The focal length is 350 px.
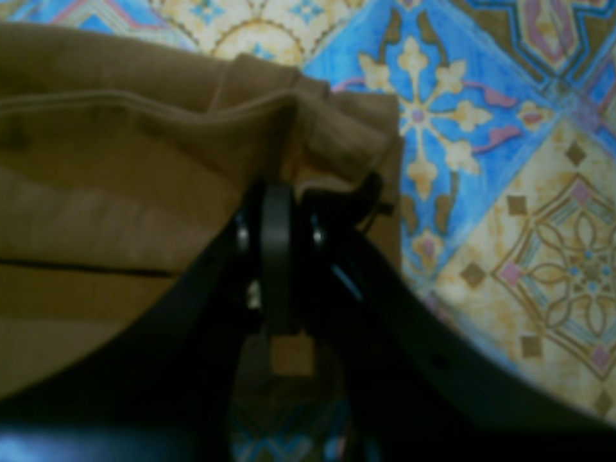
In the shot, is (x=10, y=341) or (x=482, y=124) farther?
(x=482, y=124)

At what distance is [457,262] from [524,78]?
3.54 inches

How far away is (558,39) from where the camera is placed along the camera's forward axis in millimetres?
167

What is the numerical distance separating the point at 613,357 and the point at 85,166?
0.222m

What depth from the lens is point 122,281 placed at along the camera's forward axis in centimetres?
11.7

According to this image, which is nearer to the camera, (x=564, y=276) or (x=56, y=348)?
(x=56, y=348)

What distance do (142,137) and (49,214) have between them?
0.134 feet

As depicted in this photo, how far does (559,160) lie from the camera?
160 millimetres

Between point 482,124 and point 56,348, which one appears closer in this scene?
point 56,348

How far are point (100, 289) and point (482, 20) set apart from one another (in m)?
0.194

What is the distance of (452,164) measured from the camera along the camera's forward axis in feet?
0.500

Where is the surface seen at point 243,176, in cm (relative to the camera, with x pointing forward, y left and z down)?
(12.0, 2.2, -1.9)

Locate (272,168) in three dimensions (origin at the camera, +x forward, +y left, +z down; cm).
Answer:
(12.1, 1.3, -2.2)

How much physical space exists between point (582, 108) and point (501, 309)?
0.328ft

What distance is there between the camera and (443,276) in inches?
5.72

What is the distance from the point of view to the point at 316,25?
15.1cm

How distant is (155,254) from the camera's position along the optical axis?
0.380 feet

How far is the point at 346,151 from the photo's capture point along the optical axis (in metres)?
0.115

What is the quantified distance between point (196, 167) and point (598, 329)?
0.175 meters

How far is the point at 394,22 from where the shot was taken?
15.6cm

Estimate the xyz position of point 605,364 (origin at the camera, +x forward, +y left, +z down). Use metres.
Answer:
(0.151, -0.123, 0.056)
